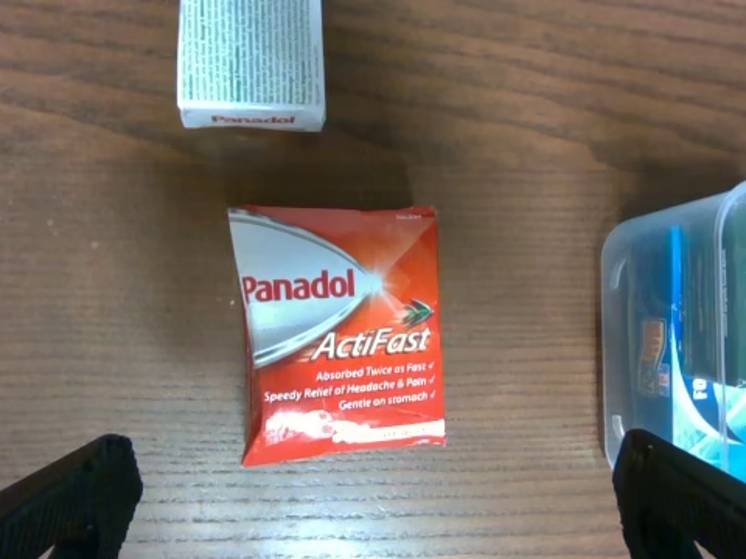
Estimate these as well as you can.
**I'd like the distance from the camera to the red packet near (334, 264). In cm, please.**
The red packet near (334, 264) sits about 16.2 centimetres away.

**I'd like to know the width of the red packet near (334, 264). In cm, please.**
That'd be about 6.2 centimetres.

